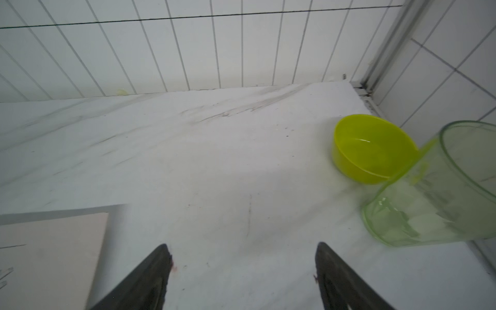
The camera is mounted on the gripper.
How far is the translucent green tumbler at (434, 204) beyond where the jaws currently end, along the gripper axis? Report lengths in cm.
~5.2 centimeters
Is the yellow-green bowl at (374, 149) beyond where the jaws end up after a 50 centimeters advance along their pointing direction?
nope
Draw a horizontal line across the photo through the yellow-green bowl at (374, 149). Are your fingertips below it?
yep
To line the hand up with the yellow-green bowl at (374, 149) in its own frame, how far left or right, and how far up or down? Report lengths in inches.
right: 8.7 inches; down: 1.3 inches
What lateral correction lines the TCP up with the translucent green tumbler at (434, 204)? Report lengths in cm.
right: 16.3 centimeters
